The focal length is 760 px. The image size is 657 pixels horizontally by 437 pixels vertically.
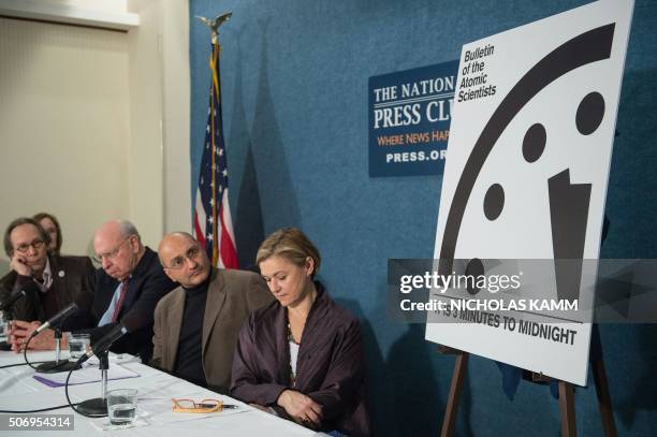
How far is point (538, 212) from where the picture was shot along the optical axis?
245 centimetres

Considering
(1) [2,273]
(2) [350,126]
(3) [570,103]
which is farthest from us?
(1) [2,273]

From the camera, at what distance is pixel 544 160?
246 centimetres

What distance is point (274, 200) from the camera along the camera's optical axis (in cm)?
484

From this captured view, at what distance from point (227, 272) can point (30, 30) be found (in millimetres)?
3592

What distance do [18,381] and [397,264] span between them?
186 cm

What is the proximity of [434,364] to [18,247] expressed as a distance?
2.62m

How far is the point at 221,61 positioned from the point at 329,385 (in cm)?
325

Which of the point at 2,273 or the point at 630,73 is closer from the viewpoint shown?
the point at 630,73

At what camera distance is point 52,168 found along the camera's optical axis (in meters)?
6.18

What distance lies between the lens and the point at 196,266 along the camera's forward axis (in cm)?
347

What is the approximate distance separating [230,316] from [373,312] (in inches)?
34.2

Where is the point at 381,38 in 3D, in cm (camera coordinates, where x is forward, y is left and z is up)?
(392, -28, 94)

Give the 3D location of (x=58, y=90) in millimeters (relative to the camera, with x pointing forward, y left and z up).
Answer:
(6199, 2217, 1049)

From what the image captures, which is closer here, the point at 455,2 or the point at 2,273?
the point at 455,2

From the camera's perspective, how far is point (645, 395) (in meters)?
2.73

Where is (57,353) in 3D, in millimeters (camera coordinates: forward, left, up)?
(3098, 1112, -555)

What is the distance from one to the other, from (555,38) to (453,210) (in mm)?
721

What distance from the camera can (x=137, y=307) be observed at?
12.4 ft

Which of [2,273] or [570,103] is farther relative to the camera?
[2,273]

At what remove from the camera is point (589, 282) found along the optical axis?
2.24 m

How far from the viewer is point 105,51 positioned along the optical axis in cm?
640

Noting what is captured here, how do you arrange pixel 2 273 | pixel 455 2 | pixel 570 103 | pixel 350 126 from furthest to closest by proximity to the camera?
pixel 2 273
pixel 350 126
pixel 455 2
pixel 570 103
